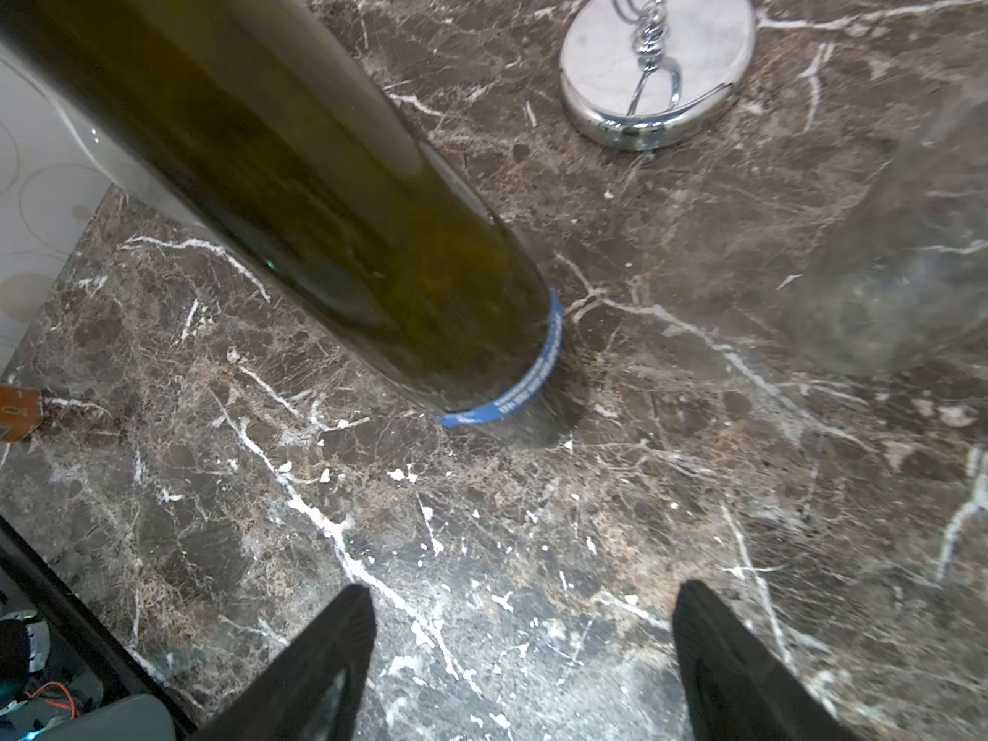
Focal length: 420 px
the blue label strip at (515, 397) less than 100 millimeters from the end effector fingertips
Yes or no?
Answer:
yes
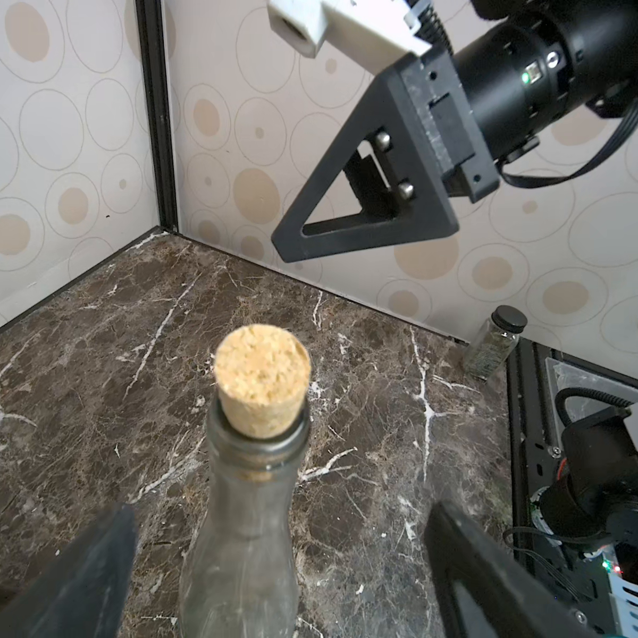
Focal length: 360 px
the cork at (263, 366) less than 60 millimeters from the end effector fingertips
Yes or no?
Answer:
yes
